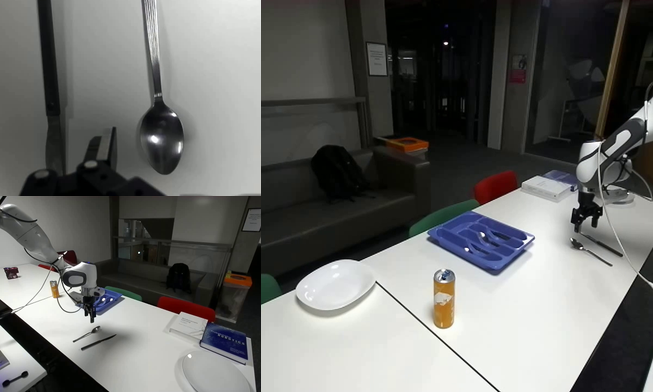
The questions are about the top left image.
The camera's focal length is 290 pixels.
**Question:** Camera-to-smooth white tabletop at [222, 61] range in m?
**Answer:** 0.252

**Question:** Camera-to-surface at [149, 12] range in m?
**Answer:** 0.247

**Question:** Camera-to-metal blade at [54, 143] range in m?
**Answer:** 0.281

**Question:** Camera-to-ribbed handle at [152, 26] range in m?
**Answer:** 0.250

